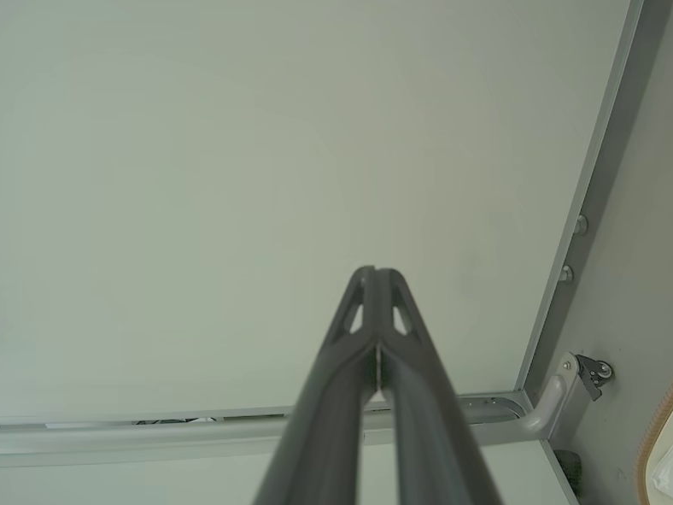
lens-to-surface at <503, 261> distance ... 0.733 m
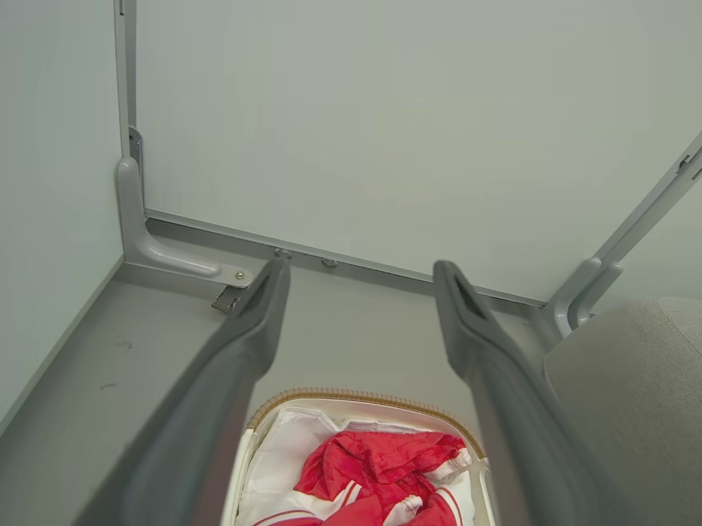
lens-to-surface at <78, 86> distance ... 0.348 m
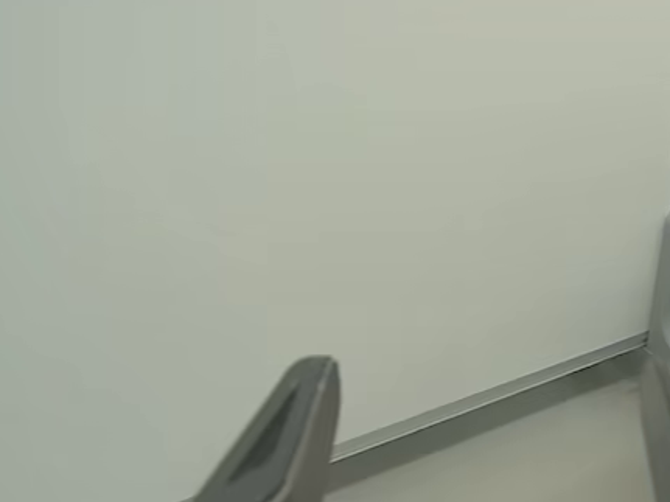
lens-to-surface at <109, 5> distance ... 0.503 m
